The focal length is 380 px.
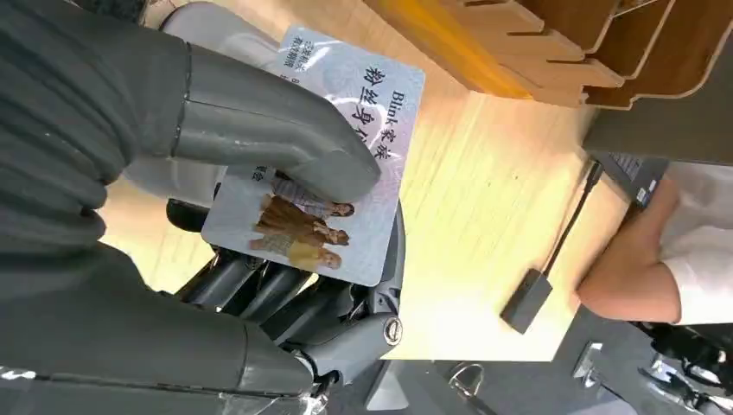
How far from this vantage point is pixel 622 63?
19.6 cm

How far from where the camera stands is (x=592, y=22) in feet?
0.578

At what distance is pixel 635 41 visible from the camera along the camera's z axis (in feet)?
0.633

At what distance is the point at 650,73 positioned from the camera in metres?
0.215
